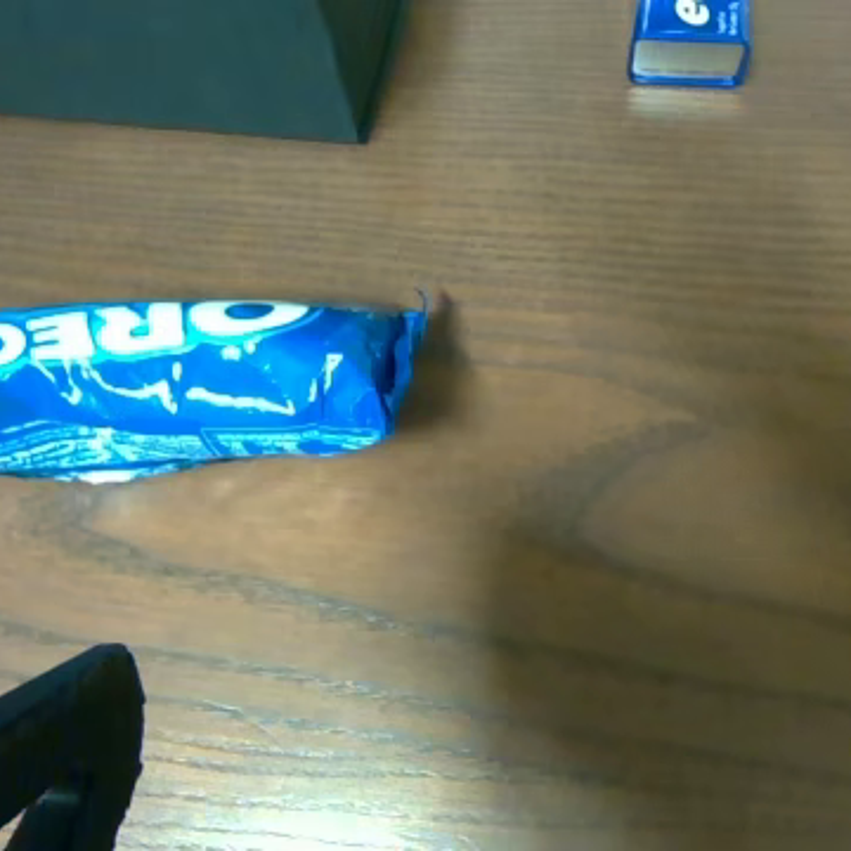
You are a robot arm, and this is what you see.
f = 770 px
In 3D, how far are the fingertips from the small blue packet near [689, 50] in meters? Reply in plain English. Answer: Looks like 0.230 m.
The blue snack packet near [112, 391] sideways from the fingers: how far in meters? Reply in plain English. Answer: 0.094 m left or so.
How far is the blue snack packet near [112, 391] beyond where the jaws currently end, along the gripper axis in meters? Reply in plain English. Answer: 0.097 m.
vertical gripper-frame offset to the blue snack packet near [112, 391] in meters? Reply in plain English. Answer: About 0.002 m up.
